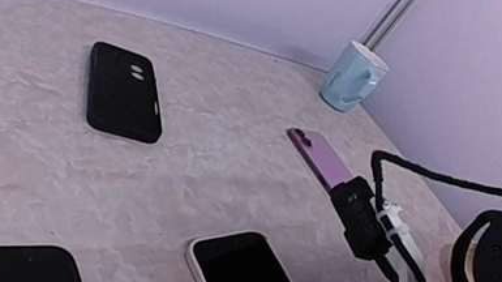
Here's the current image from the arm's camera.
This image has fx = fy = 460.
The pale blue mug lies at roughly 741 mm from the camera.
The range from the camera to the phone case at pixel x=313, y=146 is 622 mm.
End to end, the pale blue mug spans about 119 mm.
